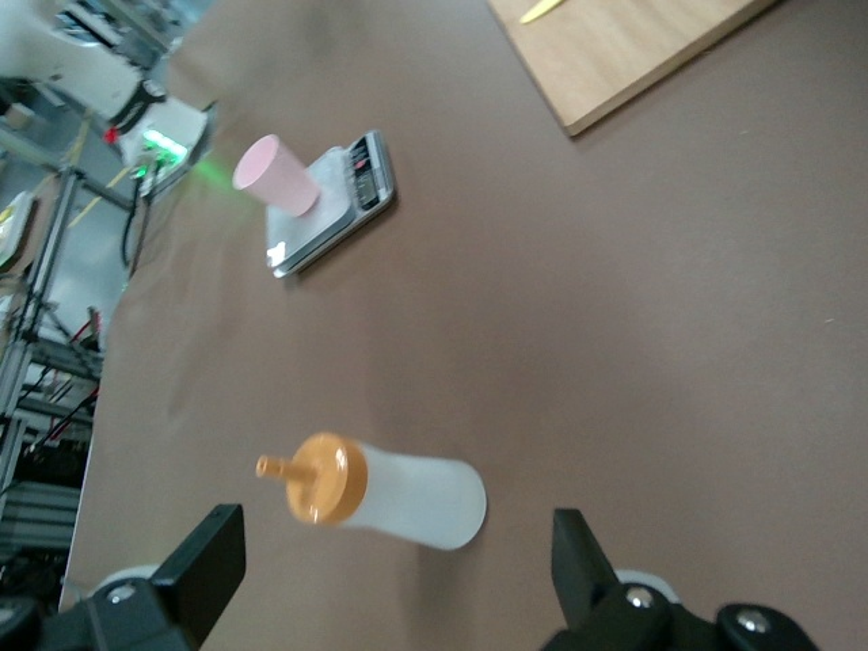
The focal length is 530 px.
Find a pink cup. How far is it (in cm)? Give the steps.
Location: (269, 172)
Endpoints: (245, 151), (304, 211)
Size in pixels = √((304 − 245)² + (211 − 151)²) = 84 px
True size ≈ 10.3 cm
Depth = focal length × true size / size in pixels = 530 × 10.3 / 84 = 65.0 cm
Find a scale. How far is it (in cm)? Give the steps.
Location: (354, 176)
Endpoints: (267, 244), (386, 157)
Size in pixels = √((386 − 267)² + (244 − 157)²) = 147 px
True size ≈ 20.0 cm
Depth = focal length × true size / size in pixels = 530 × 20.0 / 147 = 72.1 cm
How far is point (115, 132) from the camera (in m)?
1.070
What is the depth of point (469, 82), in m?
0.660
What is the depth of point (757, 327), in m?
0.357
